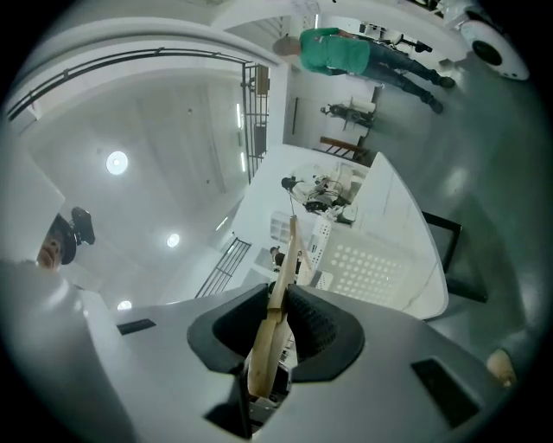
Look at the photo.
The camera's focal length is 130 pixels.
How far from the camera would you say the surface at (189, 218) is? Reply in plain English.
I'd say 5.49 metres.
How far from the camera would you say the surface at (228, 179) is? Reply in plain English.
Close to 7.21 metres.
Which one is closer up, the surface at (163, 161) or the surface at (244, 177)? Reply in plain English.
The surface at (163, 161) is nearer.
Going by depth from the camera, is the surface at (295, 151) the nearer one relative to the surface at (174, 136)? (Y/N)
Y.
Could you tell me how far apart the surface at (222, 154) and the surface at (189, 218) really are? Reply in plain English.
My estimate is 3.58 metres.
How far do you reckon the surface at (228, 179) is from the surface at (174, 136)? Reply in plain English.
The distance is about 3.92 metres.
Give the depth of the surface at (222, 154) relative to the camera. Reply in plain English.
The depth is 5.98 metres.
